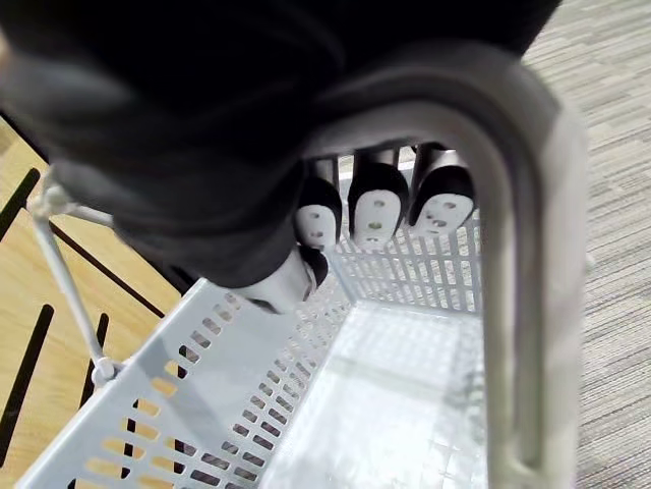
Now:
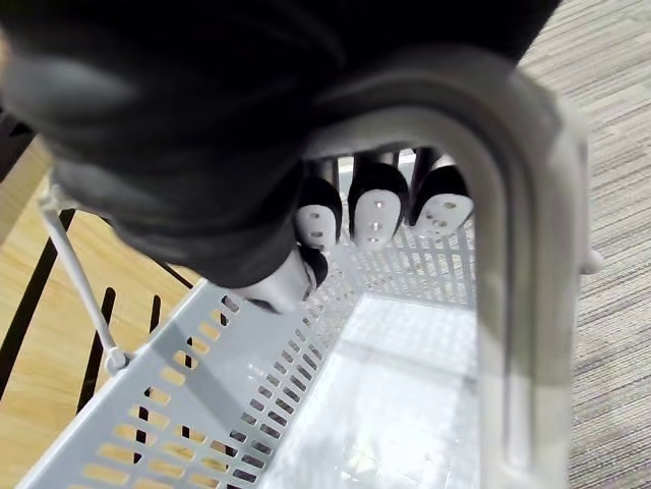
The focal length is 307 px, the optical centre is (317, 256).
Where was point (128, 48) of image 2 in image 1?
on the gripper
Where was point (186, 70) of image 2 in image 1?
on the gripper
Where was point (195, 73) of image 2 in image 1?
on the gripper
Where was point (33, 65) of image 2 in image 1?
on the gripper
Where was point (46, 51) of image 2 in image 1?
on the gripper
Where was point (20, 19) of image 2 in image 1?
on the gripper
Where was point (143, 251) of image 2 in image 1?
on the gripper
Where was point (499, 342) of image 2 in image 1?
on the gripper
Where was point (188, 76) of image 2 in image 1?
on the gripper
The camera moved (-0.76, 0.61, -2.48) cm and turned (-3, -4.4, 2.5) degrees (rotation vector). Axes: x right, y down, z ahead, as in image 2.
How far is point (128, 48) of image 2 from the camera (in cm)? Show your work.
In image 1: it moves with the camera, so can't triangulate
Estimated depth ≈ 4.2 cm
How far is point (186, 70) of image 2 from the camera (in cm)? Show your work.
In image 1: it moves with the camera, so can't triangulate
Estimated depth ≈ 4.6 cm
